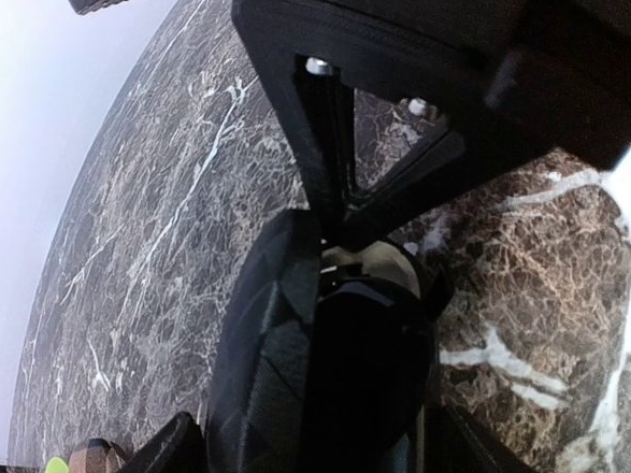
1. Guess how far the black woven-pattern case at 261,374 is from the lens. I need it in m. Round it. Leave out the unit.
0.07
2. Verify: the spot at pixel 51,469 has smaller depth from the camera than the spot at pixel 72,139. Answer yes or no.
Yes.
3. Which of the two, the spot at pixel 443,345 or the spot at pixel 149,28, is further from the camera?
spot at pixel 149,28
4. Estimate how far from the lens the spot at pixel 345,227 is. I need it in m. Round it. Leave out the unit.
0.11
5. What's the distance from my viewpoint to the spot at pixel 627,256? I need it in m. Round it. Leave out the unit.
0.08
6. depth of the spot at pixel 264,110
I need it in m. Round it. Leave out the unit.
0.21
